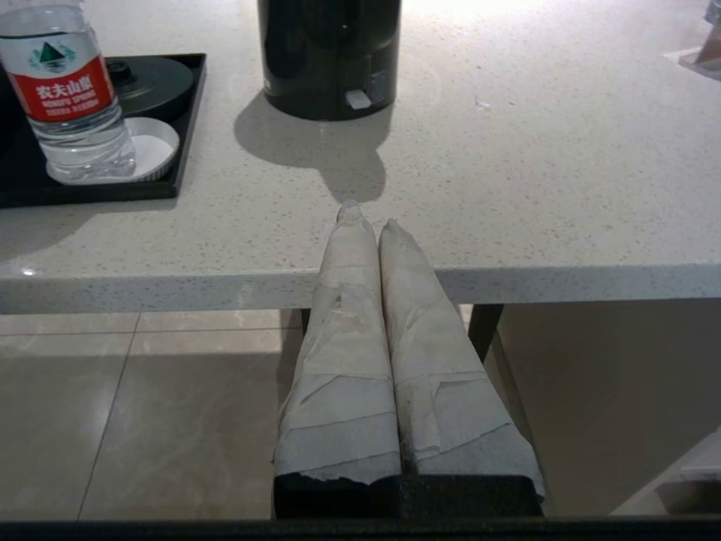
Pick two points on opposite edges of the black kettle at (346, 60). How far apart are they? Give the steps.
Physical size ≈ 12.2 cm
Edges: (262, 60), (397, 60)
Size in the image = 397 − 262 = 135 px
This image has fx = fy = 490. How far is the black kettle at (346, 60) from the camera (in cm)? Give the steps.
Distance from the camera = focal length × physical size ÷ size in the image = 490 × 12.2 ÷ 135 = 44.3 cm
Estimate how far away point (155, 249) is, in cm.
34.0
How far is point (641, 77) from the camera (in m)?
0.538
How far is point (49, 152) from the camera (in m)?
0.348
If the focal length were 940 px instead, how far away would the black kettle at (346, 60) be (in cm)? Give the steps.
Distance from the camera = focal length × physical size ÷ size in the image = 940 × 12.2 ÷ 135 = 84.9 cm
